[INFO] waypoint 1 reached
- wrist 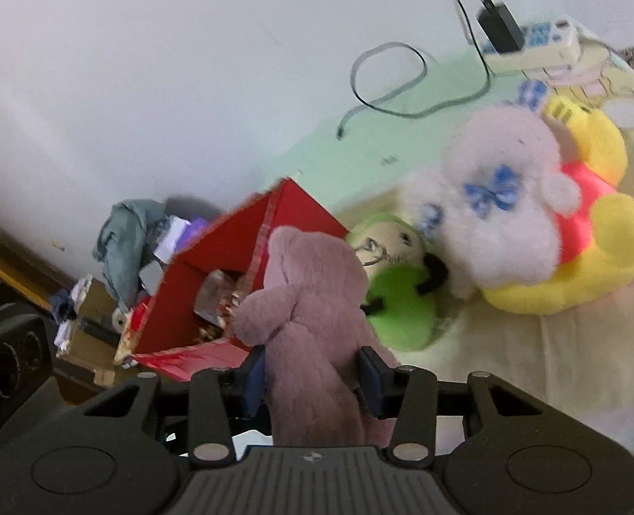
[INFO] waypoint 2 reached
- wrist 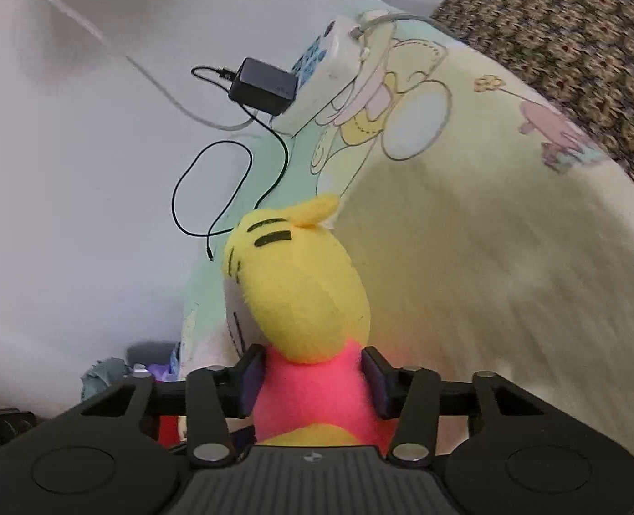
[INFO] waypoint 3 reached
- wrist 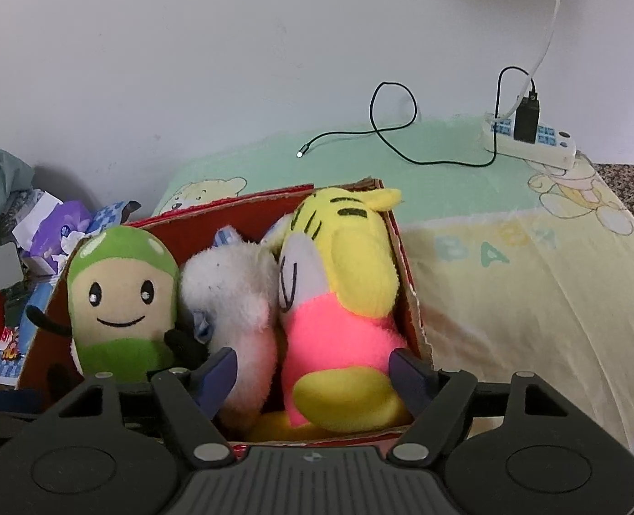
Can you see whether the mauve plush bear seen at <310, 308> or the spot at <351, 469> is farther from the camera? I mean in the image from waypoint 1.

the mauve plush bear seen at <310, 308>

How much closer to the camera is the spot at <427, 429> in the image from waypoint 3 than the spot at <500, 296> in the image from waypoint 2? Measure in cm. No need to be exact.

8 cm

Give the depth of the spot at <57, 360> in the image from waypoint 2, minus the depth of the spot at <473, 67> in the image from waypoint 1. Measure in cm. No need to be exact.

58 cm

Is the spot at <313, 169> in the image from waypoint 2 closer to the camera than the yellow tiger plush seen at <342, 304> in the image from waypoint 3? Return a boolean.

false

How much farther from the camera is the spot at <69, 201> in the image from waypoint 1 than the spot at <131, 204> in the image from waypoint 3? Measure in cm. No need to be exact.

49 cm

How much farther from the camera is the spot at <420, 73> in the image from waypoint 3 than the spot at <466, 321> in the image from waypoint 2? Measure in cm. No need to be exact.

38 cm

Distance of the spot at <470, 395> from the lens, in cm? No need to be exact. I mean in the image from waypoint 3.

8 cm

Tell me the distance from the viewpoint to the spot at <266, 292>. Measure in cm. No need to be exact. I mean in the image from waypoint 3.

21 cm

